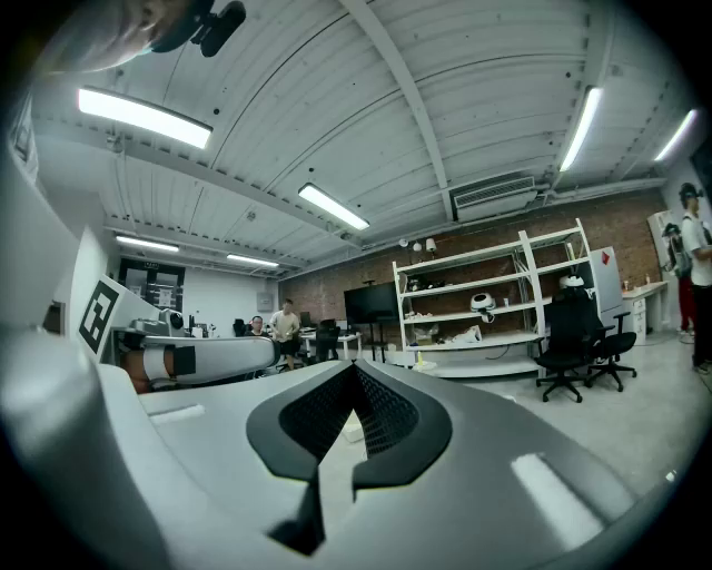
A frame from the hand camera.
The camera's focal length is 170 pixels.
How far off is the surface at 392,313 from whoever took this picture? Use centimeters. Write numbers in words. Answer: Two hundred eighty-eight centimetres.
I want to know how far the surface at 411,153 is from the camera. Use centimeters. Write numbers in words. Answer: One hundred fifty-eight centimetres.
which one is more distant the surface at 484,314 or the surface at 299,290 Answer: The surface at 299,290.
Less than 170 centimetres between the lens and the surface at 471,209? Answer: Nope.
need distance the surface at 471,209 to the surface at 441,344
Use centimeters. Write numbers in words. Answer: Two hundred fourteen centimetres.
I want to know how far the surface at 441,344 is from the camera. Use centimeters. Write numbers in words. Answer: Two hundred twenty-five centimetres.
